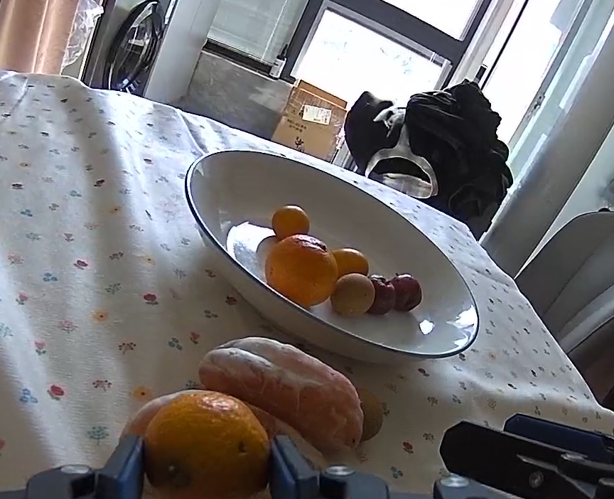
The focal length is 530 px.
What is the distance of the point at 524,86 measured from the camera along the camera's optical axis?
1.90m

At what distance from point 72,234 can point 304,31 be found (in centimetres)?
270.6

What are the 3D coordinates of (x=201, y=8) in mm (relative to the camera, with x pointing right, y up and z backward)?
(-453, 1166, -2318)

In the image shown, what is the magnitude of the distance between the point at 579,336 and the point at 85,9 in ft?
4.60

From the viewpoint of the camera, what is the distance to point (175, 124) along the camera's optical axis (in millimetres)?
473

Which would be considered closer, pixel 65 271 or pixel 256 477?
pixel 256 477

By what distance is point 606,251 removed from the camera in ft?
3.74

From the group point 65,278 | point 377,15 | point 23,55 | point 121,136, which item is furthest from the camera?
point 377,15

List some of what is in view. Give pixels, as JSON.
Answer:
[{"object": "bowl", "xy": [443, 339]}]

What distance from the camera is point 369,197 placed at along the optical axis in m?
0.42

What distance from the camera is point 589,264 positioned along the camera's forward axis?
1.17 m

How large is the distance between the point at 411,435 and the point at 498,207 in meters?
1.20

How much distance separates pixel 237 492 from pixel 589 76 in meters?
1.42

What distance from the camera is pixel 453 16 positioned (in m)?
2.54

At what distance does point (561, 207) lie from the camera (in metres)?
1.29

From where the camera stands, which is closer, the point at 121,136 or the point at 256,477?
the point at 256,477

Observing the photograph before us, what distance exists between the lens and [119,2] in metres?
1.47

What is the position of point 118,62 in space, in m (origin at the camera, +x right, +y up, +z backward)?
(-0.621, 0.665, -1.673)
